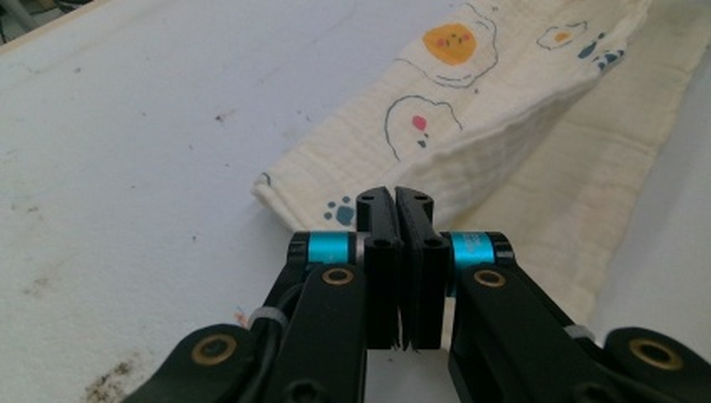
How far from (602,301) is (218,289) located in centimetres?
15.9

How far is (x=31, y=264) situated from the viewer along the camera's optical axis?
182mm

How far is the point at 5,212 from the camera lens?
0.206 meters

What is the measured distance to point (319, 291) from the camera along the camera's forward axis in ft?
0.221

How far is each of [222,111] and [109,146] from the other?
0.241 ft

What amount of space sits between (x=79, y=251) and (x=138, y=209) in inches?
1.31

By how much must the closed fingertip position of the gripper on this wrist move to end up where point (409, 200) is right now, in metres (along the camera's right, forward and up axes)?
(0.005, -0.013, 0.008)

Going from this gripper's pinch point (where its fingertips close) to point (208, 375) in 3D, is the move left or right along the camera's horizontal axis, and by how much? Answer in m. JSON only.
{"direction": "left", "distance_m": 0.030}

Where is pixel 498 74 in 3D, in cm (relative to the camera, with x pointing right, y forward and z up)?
(8.7, 22.0, 7.7)

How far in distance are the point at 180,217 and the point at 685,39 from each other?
0.312 m

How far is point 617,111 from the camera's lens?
198mm

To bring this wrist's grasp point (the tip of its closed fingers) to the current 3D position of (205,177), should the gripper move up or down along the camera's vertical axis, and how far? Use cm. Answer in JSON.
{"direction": "up", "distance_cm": 2.1}

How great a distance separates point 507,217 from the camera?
16.8cm

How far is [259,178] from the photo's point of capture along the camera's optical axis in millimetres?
186

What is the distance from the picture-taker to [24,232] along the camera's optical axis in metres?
0.195

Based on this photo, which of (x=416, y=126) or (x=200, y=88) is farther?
(x=200, y=88)

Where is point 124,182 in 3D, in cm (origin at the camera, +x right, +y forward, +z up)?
(-13.3, 20.9, 1.1)

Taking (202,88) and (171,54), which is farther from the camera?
(171,54)

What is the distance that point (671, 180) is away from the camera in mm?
170

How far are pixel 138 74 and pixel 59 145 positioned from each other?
0.077 meters

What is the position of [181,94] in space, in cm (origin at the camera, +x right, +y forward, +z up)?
(-12.1, 25.3, 7.4)

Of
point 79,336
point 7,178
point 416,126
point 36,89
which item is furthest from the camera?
point 36,89

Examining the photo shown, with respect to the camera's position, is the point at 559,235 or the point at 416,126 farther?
the point at 416,126

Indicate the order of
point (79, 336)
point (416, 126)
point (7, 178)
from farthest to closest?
1. point (7, 178)
2. point (416, 126)
3. point (79, 336)

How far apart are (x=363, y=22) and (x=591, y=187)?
0.661 feet

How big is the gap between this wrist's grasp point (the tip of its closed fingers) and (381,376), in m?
0.061

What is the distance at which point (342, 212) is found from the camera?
174 mm
